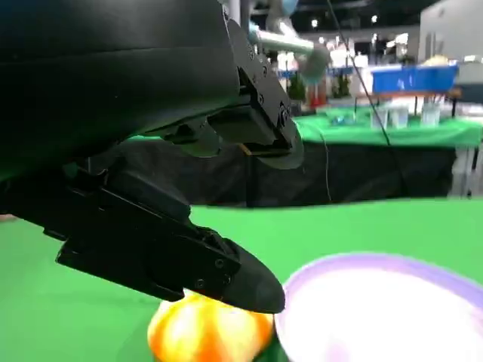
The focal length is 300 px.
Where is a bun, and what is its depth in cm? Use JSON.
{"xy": [207, 332], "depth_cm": 21.4}
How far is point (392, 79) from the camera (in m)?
0.933
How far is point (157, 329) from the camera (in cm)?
23.3
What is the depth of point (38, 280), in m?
0.375
